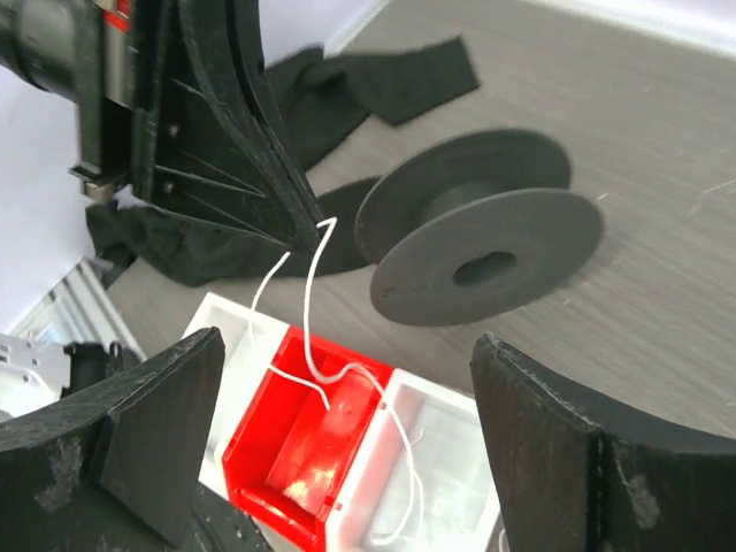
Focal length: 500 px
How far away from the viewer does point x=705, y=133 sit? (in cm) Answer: 51.3cm
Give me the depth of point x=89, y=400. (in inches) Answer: 3.5in
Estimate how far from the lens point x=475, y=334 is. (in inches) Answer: 20.0in
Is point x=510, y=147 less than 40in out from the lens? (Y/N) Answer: Y
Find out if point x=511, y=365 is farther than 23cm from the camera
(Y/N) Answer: N
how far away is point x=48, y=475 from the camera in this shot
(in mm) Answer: 64mm
